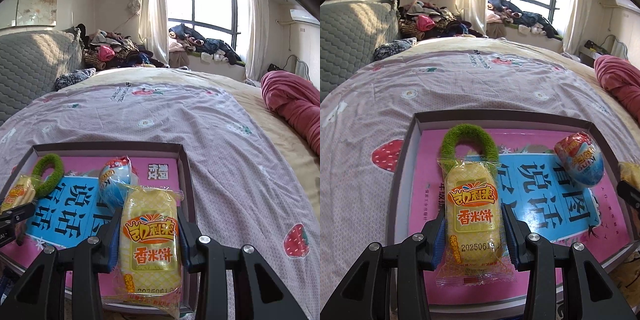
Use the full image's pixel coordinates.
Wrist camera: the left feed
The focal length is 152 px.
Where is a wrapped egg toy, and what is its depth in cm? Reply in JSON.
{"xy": [114, 182], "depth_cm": 15.7}
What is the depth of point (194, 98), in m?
0.458
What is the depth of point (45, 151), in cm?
25.4
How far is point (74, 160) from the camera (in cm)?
25.1
